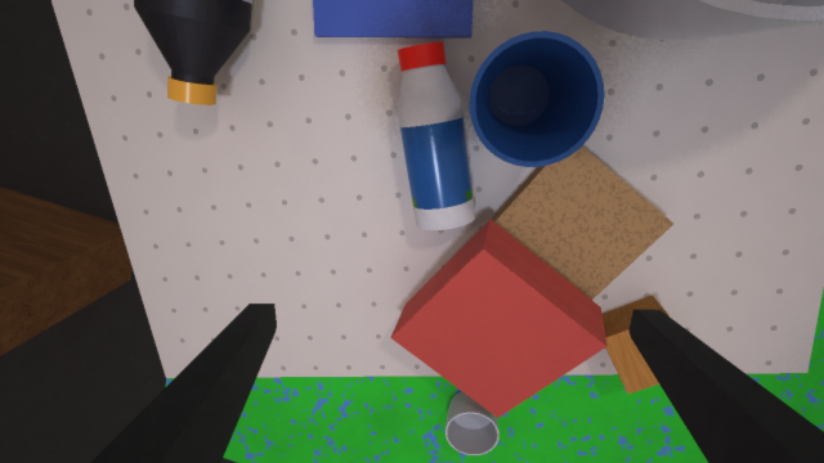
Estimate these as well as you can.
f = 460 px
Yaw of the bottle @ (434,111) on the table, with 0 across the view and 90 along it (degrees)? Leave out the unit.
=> 81
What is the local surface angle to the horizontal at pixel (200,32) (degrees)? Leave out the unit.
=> 48
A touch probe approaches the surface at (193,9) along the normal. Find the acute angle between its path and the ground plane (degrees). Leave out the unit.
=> 60
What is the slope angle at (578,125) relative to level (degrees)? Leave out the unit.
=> 84
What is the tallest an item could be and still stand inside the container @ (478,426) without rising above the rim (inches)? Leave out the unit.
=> 1.1
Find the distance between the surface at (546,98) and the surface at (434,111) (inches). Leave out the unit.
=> 3.3
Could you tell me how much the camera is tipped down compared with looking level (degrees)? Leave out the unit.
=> 70
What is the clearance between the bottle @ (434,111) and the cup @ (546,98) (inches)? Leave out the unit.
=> 0.5
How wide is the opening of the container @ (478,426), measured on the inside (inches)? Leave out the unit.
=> 1.6
